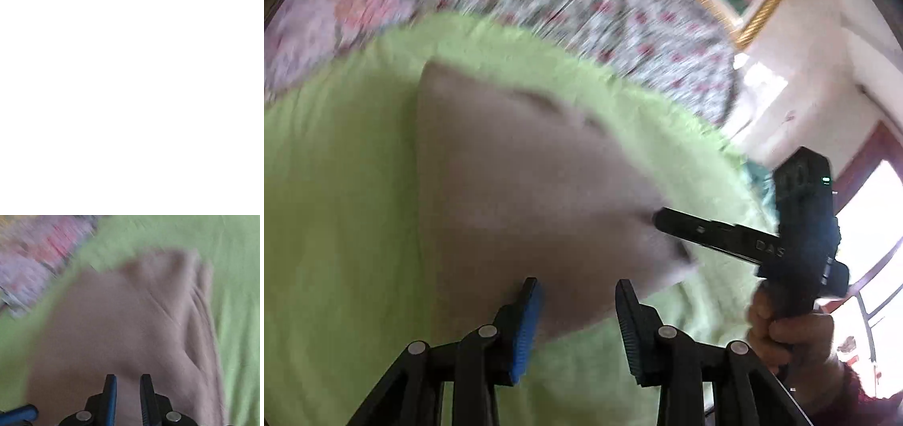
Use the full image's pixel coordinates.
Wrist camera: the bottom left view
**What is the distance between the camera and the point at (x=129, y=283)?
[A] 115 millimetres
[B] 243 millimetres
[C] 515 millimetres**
B

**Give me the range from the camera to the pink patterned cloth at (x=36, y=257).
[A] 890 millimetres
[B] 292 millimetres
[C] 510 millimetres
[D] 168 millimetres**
C

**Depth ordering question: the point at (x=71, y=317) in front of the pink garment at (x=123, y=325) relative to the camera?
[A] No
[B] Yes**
A

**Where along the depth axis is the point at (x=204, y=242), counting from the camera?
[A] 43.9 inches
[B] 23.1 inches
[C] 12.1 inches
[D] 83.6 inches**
C

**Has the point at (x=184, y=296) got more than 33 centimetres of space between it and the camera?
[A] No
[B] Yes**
A

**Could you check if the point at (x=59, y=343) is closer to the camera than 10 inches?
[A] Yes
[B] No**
A

